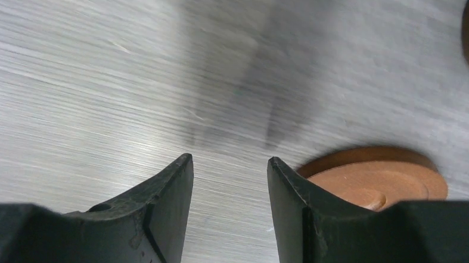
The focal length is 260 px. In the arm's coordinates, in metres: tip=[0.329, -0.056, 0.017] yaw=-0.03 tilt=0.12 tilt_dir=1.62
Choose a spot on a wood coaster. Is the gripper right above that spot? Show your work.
Wood coaster: at (379, 176)
Spot straight below the gripper: (229, 149)
Offset right in the picture ≈ 0.089 m
Offset up in the picture ≈ -0.009 m
Picture right, in the arm's axes = (cos(yaw), sin(yaw)) = (cos(-0.03), sin(-0.03)) = (1.000, -0.030)
Picture up, in the arm's axes = (-sin(yaw), cos(yaw)) = (0.030, 1.000)
Move = offset right × picture right + offset up × picture up = 0.089 × (1.000, -0.030) + (-0.009) × (0.030, 1.000) = (0.089, -0.012) m
Goal = tip + move = (0.329, -0.056) + (0.089, -0.012) = (0.418, -0.068) m
Distance to move = √(0.089² + (-0.012)²) = 0.090 m
Lined up (within 0.02 m)? 0.090 ≥ 0.02, so no
